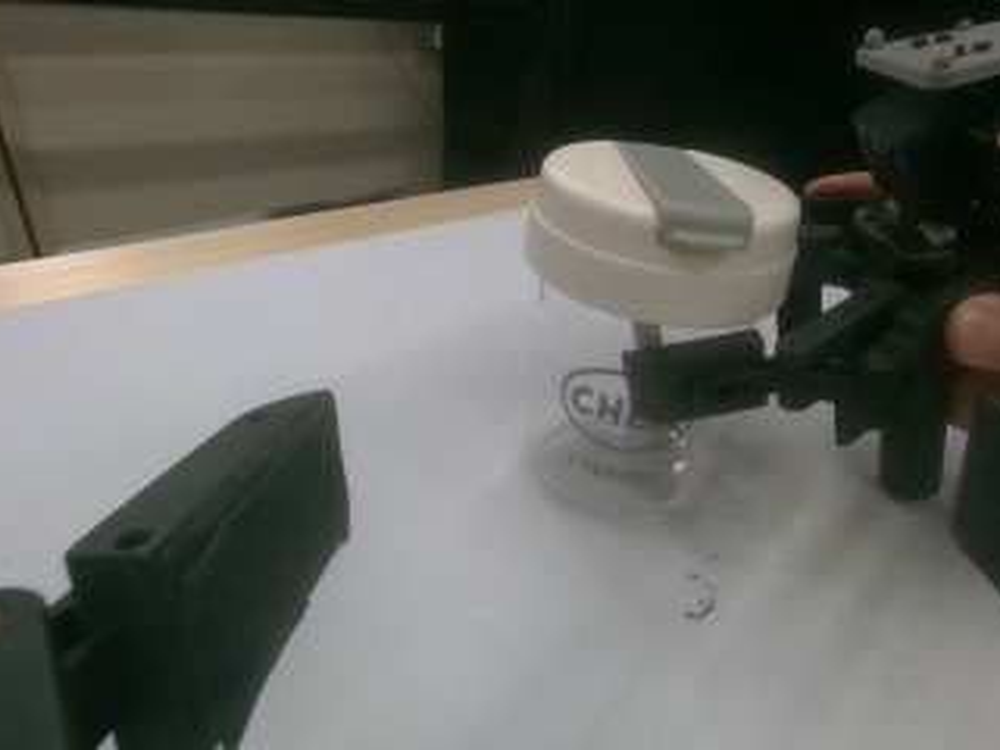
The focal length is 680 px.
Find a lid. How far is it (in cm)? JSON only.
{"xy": [660, 226], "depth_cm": 17.3}
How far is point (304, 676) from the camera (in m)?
0.178
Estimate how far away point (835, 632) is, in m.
0.213
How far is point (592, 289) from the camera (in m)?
0.185
